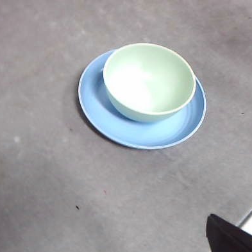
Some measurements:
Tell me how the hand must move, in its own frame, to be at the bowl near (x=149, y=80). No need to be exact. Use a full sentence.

Reaching the bowl near (x=149, y=80) means the fingers travel 8 cm right, 2 cm up and 40 cm forward.

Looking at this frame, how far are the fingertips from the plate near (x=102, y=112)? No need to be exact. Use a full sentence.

The gap between the jaw tips and the plate near (x=102, y=112) is about 34 cm.

